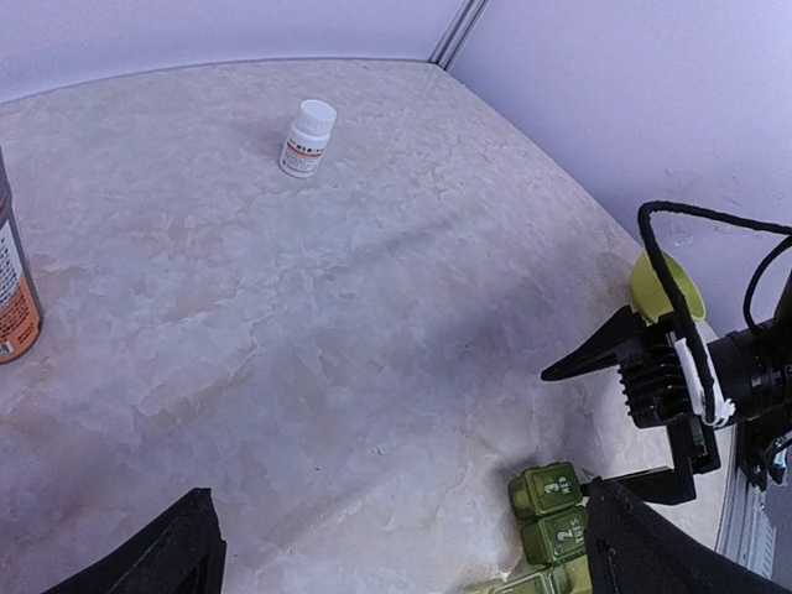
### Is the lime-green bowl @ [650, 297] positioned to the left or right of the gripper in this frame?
right

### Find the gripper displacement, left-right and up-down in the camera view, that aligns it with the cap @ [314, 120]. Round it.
left 6 cm, then up 7 cm

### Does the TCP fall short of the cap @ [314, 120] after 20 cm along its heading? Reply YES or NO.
YES

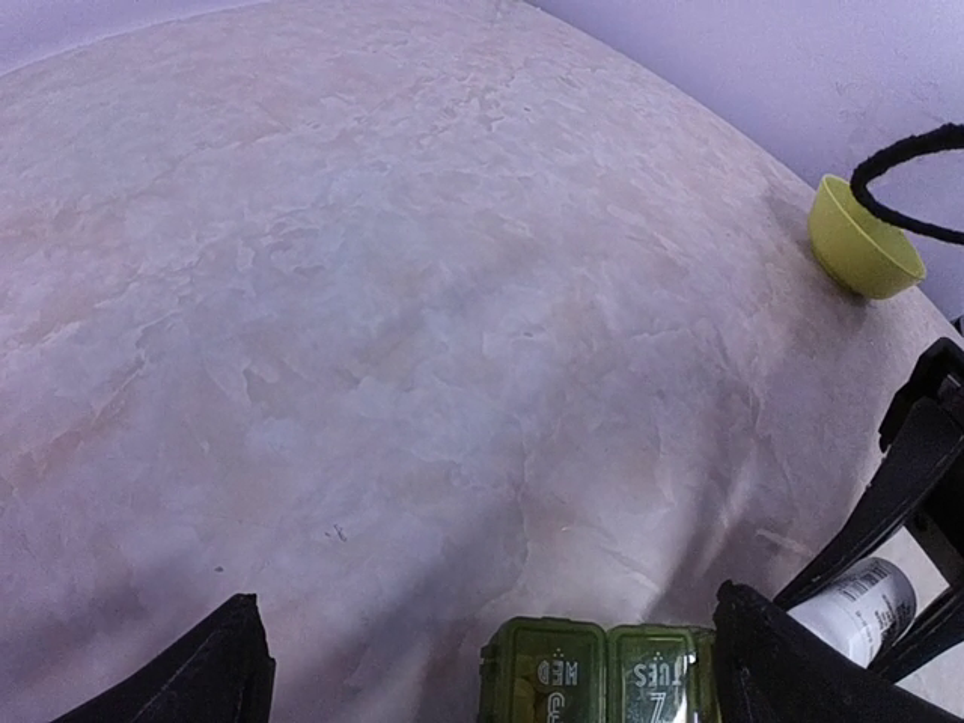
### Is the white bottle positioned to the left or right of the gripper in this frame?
right

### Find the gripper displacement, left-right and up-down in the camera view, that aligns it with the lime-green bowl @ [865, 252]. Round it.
right 26 cm, then up 2 cm

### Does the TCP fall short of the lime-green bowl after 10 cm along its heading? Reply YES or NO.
YES

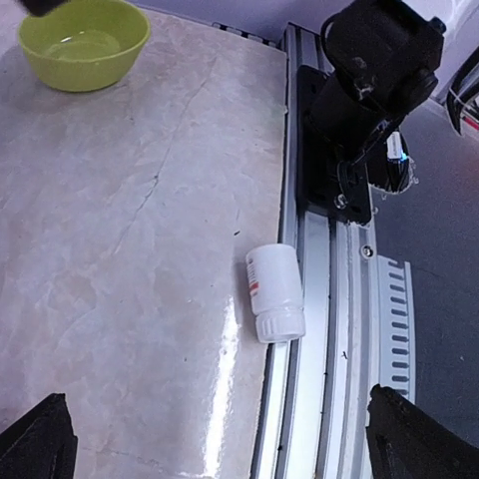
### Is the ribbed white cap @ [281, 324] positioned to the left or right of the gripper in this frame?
right

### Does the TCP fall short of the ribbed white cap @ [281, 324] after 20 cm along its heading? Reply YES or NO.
NO

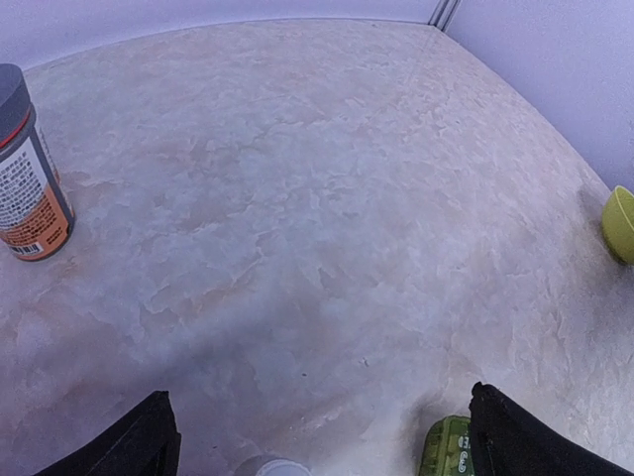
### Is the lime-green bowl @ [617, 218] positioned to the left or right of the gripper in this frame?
right

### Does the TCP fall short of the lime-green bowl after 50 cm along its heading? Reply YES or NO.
NO

